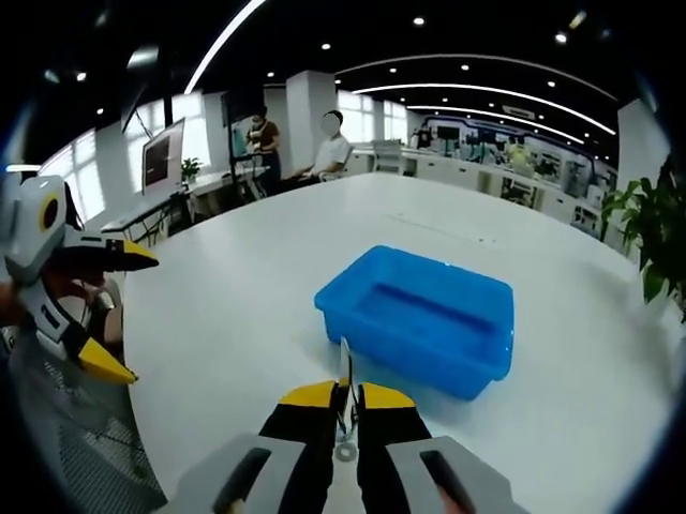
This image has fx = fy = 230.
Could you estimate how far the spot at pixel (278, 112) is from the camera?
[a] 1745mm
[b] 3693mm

[b] 3693mm

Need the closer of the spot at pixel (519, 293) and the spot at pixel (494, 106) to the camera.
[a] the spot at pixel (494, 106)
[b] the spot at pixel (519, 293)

[b] the spot at pixel (519, 293)

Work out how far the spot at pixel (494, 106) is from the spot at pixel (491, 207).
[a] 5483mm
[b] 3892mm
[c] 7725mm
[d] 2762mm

[a] 5483mm

